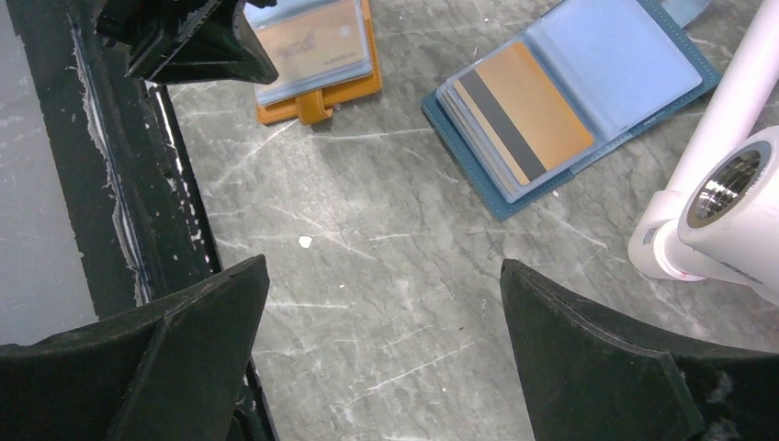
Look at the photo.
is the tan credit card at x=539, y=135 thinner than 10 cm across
Yes.
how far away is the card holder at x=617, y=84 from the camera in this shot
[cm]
Approx. 25.2 cm.
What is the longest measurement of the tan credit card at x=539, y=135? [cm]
Approx. 8.5 cm.
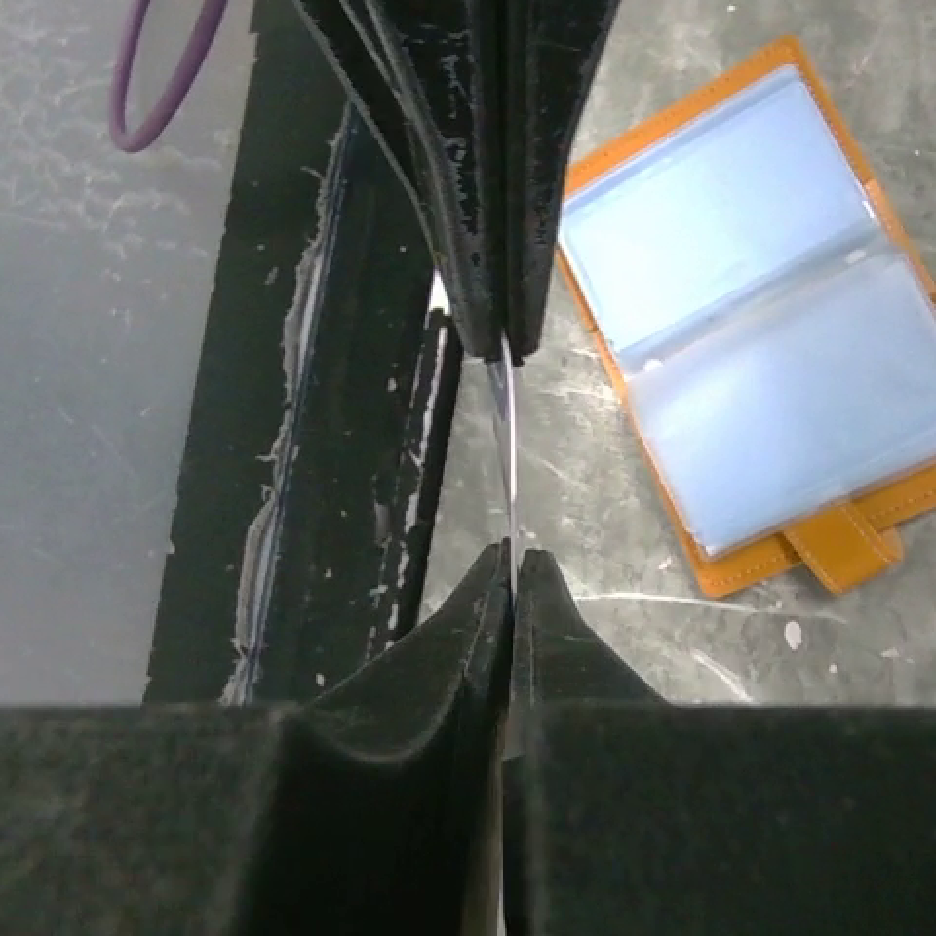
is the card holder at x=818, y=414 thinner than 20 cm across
Yes.
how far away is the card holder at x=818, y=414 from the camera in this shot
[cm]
Approx. 25.5 cm.
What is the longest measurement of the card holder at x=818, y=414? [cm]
Approx. 16.8 cm.
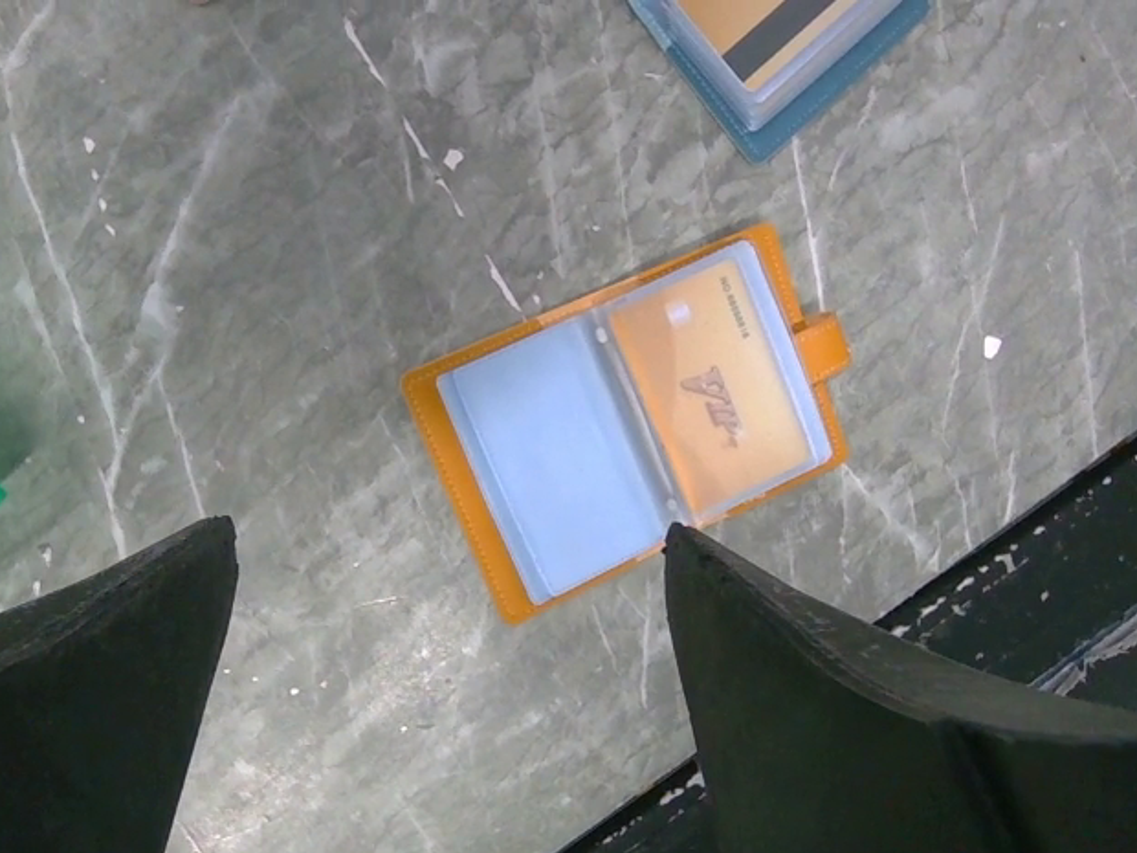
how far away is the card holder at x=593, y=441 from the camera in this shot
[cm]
Approx. 30.3 cm.
